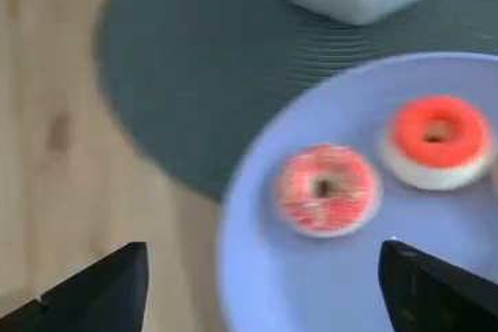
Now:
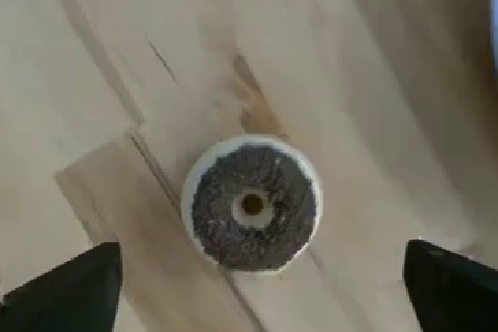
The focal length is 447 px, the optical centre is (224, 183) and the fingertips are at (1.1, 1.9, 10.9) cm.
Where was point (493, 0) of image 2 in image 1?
[219, 238]
